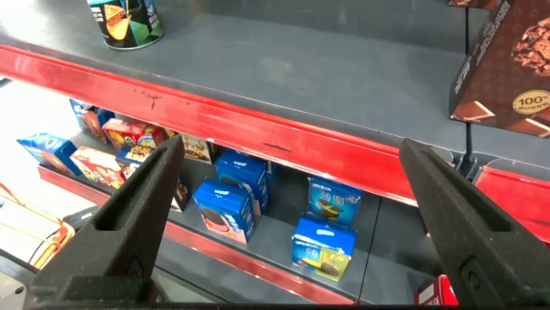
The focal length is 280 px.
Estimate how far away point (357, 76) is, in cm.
26.0
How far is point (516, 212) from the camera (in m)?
0.195
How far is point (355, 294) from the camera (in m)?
0.534
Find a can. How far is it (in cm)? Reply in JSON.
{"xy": [126, 17], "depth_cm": 29.1}
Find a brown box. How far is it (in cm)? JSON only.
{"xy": [501, 86], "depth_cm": 18.4}
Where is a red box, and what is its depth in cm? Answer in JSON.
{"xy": [129, 133], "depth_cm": 67.0}
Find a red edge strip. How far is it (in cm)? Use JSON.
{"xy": [293, 283], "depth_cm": 58.0}
